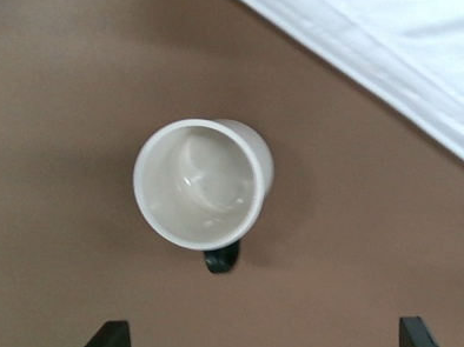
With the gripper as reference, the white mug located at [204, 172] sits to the left.
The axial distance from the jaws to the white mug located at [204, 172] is 22.2 cm.
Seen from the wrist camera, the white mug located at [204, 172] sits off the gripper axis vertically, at 2.4 cm up.
